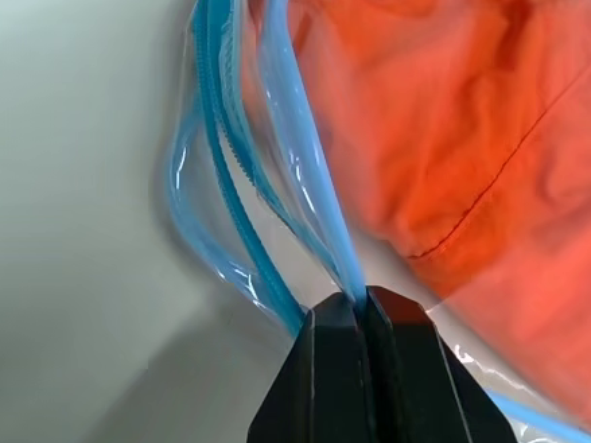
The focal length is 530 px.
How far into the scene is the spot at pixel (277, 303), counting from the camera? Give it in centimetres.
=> The depth is 11.0 centimetres.
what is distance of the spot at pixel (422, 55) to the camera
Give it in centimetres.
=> The depth is 15.1 centimetres.
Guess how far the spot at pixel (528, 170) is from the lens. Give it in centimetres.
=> Somewhere near 15.6 centimetres.
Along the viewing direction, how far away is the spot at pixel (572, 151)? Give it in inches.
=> I'd say 6.5 inches.
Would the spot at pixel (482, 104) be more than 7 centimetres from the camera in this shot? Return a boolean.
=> true
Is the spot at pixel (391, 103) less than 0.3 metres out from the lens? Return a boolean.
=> true
